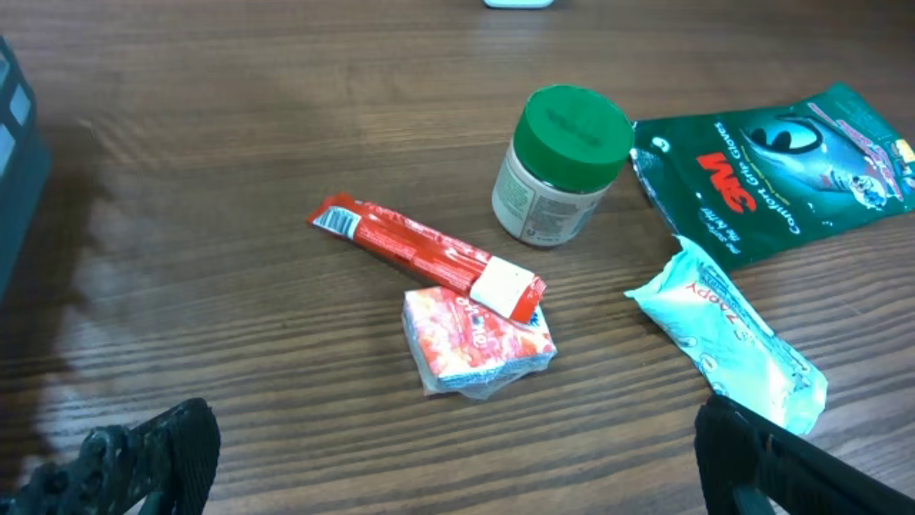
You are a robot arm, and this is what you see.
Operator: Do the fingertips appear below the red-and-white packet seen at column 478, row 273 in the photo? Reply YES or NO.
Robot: YES
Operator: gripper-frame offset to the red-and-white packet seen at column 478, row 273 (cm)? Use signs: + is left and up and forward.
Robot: (-1.1, -4.6, 15.2)
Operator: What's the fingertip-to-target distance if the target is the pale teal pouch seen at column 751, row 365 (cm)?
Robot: 24.8
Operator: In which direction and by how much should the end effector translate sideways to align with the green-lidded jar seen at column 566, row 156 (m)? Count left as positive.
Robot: -0.058
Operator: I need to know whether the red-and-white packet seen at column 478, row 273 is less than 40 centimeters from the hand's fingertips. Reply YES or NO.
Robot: YES
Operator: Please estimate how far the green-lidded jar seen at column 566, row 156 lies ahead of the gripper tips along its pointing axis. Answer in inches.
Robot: 6.9
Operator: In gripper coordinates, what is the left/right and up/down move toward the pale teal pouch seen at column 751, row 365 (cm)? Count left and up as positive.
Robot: (-17.2, -10.3)
